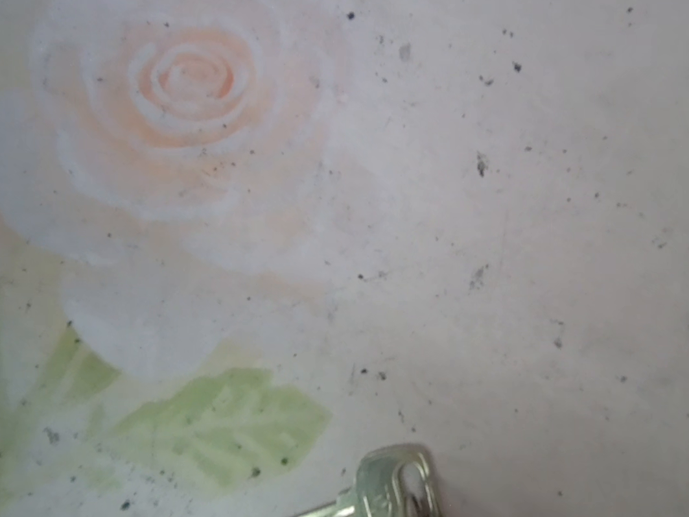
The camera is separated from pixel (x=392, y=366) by 11 centimetres.
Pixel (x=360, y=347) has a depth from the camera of 12 centimetres.
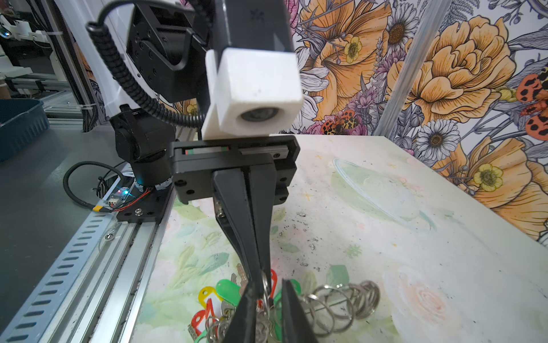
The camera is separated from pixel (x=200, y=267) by 28 centimetres.
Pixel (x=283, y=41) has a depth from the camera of 8 centimetres.
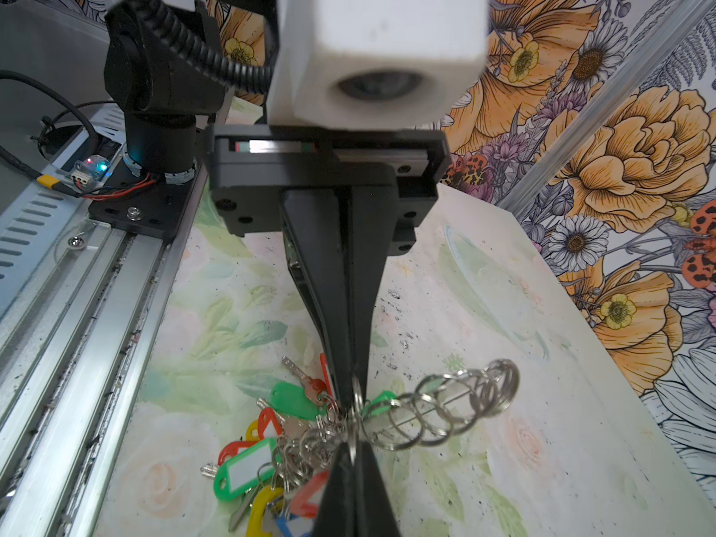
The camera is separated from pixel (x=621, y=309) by 60 centimetres.
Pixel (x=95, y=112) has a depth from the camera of 36 centimetres.
